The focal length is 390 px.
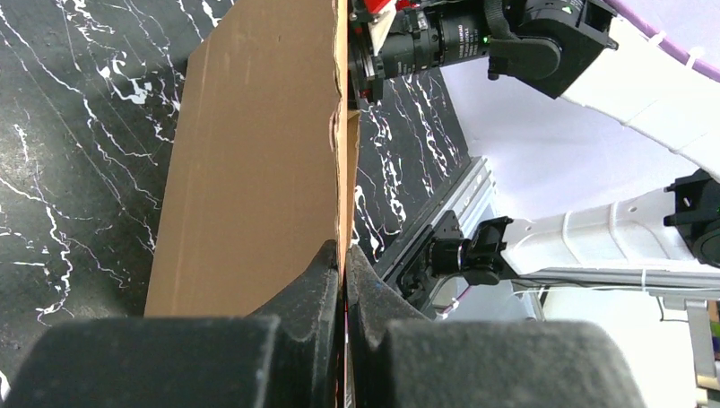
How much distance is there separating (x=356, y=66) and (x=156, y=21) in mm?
195

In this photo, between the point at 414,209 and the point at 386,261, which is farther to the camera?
the point at 414,209

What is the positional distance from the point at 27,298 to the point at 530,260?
0.526 meters

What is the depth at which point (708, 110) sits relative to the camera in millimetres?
306

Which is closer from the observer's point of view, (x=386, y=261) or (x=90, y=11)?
(x=90, y=11)

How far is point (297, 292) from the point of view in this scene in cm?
9.3

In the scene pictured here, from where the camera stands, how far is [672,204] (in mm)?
397

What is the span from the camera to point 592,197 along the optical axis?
757 millimetres

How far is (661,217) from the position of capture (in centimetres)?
40.0

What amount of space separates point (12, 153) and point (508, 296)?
88.1cm

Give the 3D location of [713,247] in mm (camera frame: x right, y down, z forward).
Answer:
(329, 41, 367)

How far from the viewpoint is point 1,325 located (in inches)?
10.04

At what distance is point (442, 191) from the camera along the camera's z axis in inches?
27.70

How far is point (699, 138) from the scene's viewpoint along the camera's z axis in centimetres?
32.0

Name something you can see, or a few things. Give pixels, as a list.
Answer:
- panel (253, 146)

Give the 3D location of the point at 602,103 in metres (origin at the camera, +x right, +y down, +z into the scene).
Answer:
(0.202, -0.084, 0.327)

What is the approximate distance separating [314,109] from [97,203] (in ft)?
0.794

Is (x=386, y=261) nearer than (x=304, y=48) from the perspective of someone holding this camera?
No
